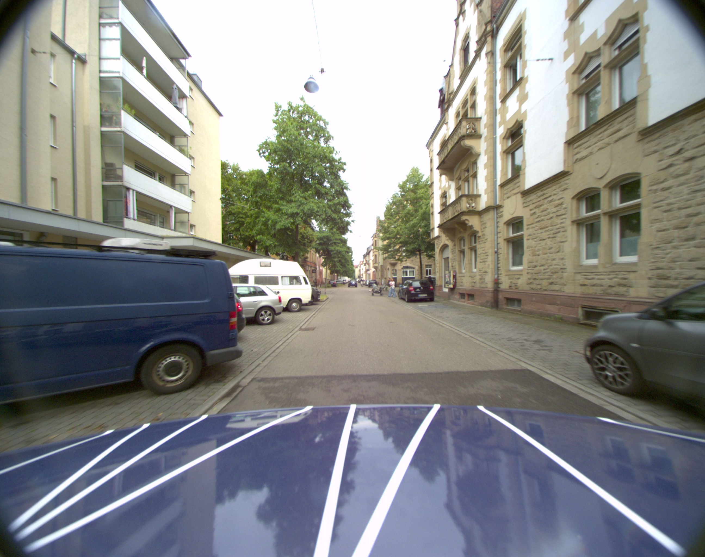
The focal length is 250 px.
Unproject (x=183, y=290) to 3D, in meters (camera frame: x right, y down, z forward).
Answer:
(-2.39, 0.14, 3.48)

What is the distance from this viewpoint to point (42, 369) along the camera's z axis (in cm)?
260

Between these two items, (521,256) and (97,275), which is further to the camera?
(521,256)

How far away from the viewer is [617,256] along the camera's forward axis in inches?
245

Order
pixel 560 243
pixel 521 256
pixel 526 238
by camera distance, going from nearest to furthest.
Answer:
pixel 560 243, pixel 526 238, pixel 521 256

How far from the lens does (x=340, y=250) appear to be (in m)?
40.7

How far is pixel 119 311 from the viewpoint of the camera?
304cm

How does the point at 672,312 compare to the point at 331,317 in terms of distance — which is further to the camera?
the point at 331,317

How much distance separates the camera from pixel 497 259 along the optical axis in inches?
428

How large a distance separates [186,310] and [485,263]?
38.4 feet

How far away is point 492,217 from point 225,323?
37.3 ft

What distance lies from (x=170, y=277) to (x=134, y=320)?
2.18 feet

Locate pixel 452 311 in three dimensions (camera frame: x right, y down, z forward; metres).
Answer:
(4.43, 1.36, 11.15)

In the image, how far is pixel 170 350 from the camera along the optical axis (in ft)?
10.8

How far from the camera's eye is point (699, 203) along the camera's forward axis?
455 centimetres

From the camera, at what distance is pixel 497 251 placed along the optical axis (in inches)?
428

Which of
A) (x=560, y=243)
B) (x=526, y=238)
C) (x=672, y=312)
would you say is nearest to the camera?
(x=672, y=312)

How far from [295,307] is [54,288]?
9.09 meters

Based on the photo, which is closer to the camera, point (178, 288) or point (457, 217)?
point (178, 288)

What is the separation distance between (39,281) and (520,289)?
12.0 meters

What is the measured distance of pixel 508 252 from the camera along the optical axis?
34.1 feet

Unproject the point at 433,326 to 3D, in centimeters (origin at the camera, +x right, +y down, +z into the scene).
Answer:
(263, 149, 818)

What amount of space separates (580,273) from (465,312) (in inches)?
168
